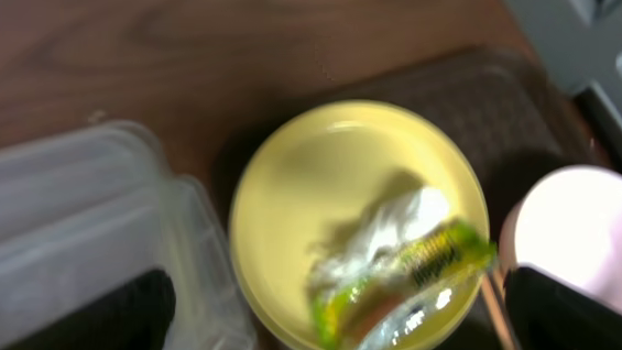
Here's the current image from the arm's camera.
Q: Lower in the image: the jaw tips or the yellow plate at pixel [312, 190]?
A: the jaw tips
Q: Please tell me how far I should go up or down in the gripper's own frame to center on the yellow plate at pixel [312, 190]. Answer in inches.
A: 2.9 in down
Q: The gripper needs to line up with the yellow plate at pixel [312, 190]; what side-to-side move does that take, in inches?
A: 0.8 in to the left
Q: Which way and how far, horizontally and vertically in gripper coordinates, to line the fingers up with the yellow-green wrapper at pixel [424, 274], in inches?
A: 2.4 in to the right and 4.2 in down
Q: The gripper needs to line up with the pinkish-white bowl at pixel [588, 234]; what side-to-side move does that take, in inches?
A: 7.7 in to the right
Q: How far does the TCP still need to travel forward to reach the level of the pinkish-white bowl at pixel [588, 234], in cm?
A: 15.1 cm
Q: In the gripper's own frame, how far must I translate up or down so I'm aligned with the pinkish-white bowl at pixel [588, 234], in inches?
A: 4.0 in down
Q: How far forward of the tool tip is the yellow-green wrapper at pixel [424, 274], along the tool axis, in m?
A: 0.116 m
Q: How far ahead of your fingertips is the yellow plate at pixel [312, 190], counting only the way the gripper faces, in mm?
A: 170 mm
